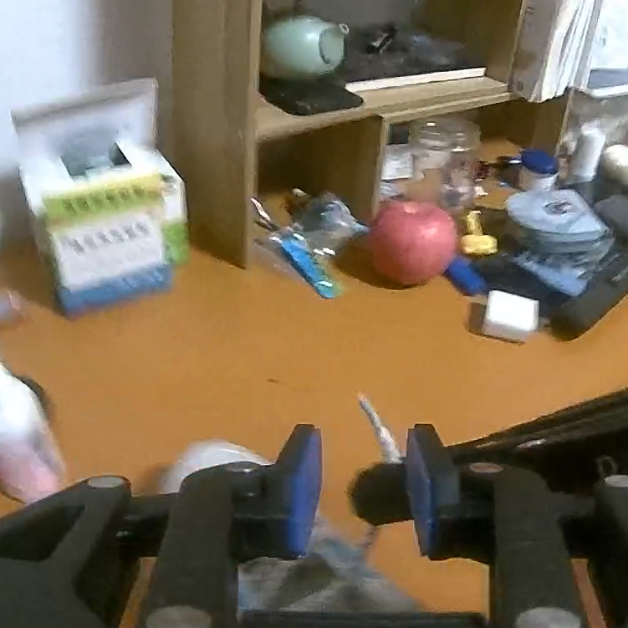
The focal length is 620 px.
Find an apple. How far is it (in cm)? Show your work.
Position in the image: (412, 236)
Edges: (368, 238), (456, 248)
Apparent size = √((456 − 368)² + (248 − 238)²) = 89 px
True size ≈ 8.2 cm
Distance from the camera = focal length × true size / apparent size = 620 × 8.2 / 89 = 57.1 cm
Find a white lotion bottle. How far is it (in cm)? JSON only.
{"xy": [4, 413], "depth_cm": 31.8}
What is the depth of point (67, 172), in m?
0.52
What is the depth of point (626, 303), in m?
0.61
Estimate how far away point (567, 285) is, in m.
0.55
